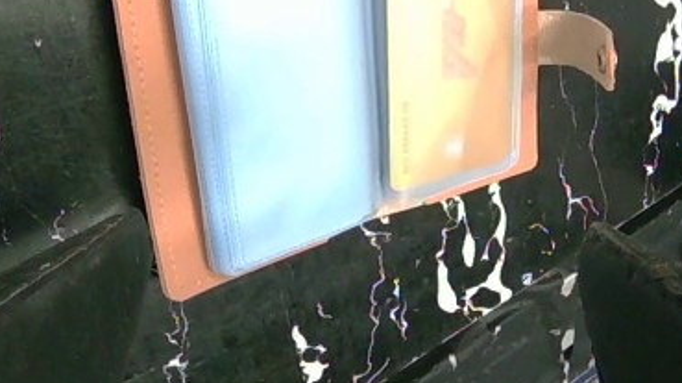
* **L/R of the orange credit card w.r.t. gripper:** right
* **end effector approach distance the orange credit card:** 11.1 centimetres
